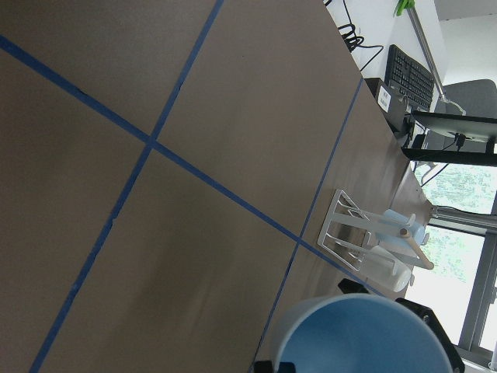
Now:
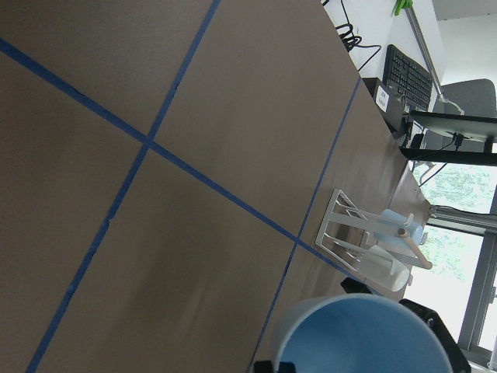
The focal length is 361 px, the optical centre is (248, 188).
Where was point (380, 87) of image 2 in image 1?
[382, 87]
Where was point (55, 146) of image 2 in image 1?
[59, 146]
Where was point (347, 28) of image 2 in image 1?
[349, 28]
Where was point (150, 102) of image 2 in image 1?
[153, 102]
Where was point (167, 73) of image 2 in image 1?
[170, 73]
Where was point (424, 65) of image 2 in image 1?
[426, 65]
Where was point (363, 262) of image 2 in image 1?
[364, 262]
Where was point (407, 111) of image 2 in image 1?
[409, 111]
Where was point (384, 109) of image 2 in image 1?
[386, 110]
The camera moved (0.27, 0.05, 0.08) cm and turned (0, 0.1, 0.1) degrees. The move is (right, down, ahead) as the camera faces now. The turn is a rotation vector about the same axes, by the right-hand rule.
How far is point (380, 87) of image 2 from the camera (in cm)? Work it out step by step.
In image 1: (382, 87)
Lens distortion: small
With the camera's turn undone = (382, 87) rotated by (0, -0.1, -0.1) degrees = (381, 87)
Shift in x = 381 - 380 = 1 px, too small to triangulate
Depth ≈ 98.0 cm
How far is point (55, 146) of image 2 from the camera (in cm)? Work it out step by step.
In image 1: (59, 146)
Lens distortion: small
With the camera's turn undone = (59, 146) rotated by (0, -0.1, -0.1) degrees = (58, 146)
Shift in x = 58 - 55 = 3 px, too small to triangulate
Depth ≈ 36.2 cm
